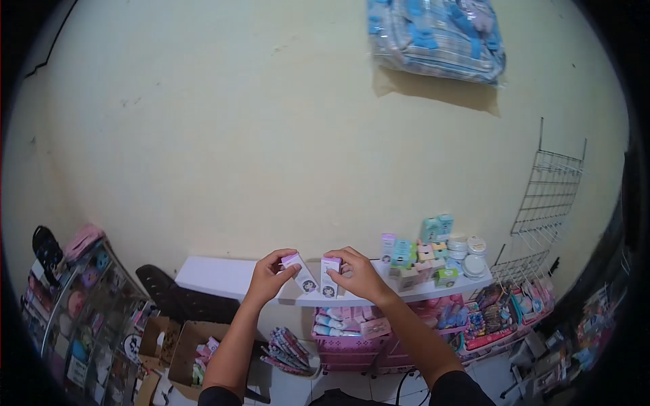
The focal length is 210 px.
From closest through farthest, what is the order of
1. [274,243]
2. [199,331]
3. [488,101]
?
[488,101], [274,243], [199,331]

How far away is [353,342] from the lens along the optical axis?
0.84 m

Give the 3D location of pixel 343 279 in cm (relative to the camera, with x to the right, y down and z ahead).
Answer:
(4.7, 16.7, 40.9)

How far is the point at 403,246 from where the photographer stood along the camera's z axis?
57.8 centimetres

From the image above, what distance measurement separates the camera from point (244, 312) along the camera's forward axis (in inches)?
14.17

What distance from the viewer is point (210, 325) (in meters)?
0.88

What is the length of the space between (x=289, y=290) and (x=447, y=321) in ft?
1.99

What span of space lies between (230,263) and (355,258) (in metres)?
0.56

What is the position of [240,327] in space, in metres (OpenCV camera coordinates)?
(-0.160, 0.258, 0.337)

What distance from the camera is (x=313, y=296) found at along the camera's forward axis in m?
0.58

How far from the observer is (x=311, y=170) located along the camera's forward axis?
592 mm

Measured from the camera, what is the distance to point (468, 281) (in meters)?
0.50

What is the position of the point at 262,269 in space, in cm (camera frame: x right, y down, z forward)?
(-12.0, 14.9, 40.8)

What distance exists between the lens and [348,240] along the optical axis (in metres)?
0.66

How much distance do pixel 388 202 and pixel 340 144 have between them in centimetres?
22.8

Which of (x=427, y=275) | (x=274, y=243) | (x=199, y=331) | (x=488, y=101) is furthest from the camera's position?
(x=199, y=331)

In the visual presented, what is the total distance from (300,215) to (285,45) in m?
0.48

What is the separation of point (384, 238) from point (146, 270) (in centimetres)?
131.9

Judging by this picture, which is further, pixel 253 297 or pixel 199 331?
pixel 199 331

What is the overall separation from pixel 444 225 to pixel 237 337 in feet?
2.01

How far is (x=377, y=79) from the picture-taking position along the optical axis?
1.282 ft

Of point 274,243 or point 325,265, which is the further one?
point 274,243

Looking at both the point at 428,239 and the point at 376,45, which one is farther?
the point at 428,239
